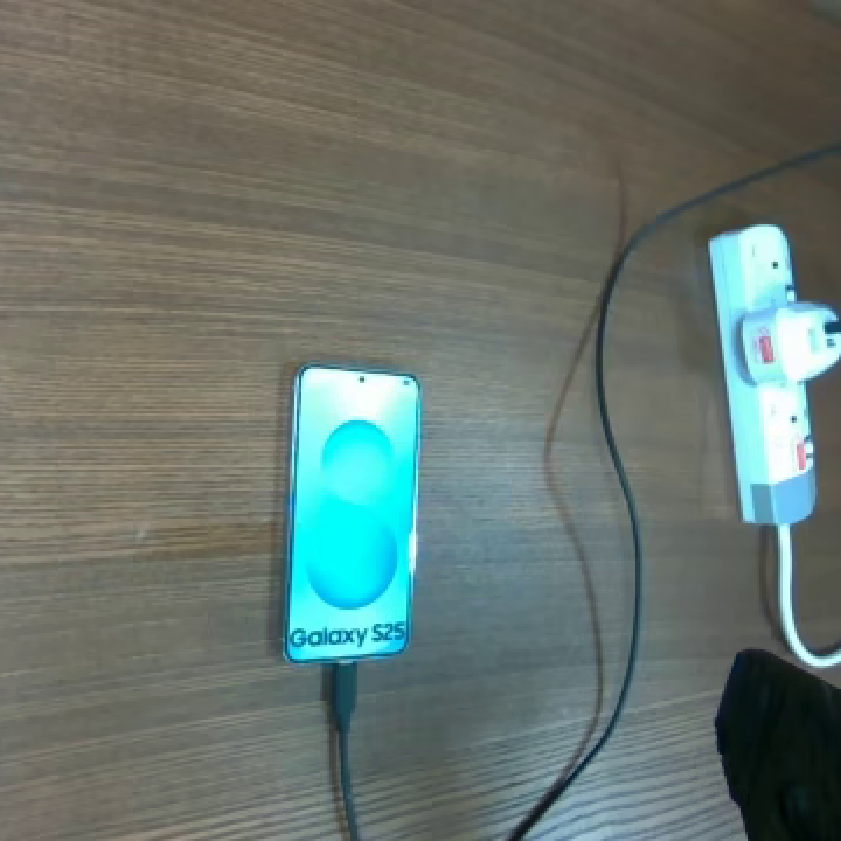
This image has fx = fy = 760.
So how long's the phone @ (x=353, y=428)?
It's 5.7 inches long.
